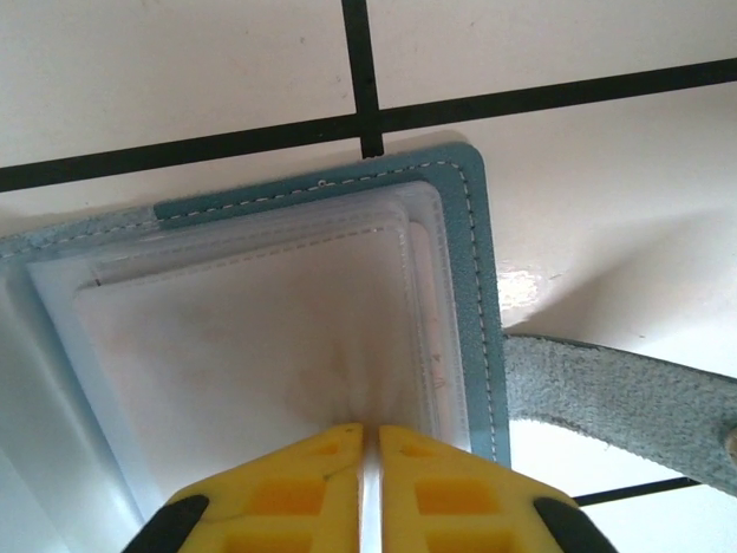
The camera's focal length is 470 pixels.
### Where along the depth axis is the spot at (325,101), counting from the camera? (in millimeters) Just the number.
79

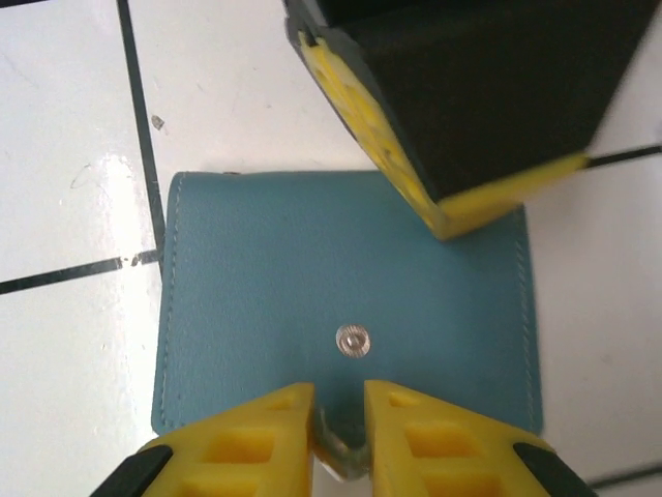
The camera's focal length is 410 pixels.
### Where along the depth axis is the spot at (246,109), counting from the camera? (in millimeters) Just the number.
139

